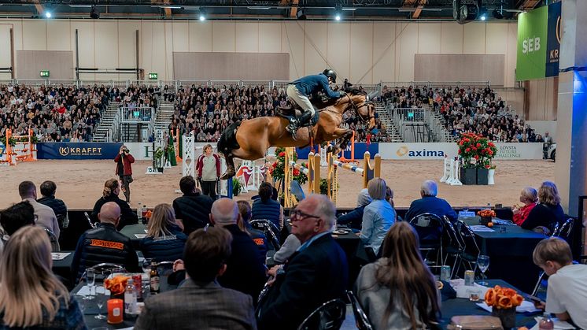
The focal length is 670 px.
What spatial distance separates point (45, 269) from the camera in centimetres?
260

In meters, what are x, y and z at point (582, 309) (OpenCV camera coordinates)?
(1.58, 0.79, 3.66)

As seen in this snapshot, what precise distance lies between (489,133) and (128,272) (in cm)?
2691

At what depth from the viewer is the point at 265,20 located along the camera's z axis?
3391cm

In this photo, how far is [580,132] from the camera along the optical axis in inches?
357

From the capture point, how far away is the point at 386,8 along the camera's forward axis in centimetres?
3134

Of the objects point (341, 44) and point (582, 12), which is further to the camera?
point (341, 44)

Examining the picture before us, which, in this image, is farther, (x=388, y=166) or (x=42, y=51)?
(x=42, y=51)

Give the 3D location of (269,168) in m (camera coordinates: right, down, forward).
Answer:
(-0.52, 0.07, 14.55)

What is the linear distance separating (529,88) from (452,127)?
5876mm

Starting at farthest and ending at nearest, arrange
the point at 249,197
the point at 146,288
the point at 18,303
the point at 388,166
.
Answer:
1. the point at 388,166
2. the point at 249,197
3. the point at 146,288
4. the point at 18,303

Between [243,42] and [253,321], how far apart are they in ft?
106

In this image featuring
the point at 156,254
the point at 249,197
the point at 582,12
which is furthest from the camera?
the point at 249,197

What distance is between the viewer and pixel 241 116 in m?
28.9

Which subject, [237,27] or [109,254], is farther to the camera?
[237,27]

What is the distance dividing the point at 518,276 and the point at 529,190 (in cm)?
106

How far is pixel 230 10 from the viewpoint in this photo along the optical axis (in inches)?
1340

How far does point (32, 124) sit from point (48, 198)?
76.0 feet

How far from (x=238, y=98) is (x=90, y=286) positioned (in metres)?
26.9

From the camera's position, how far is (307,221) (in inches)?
144

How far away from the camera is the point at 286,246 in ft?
16.8

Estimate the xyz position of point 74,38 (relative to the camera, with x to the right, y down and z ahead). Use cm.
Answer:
(-1116, -641, 3403)

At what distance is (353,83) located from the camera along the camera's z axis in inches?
1364
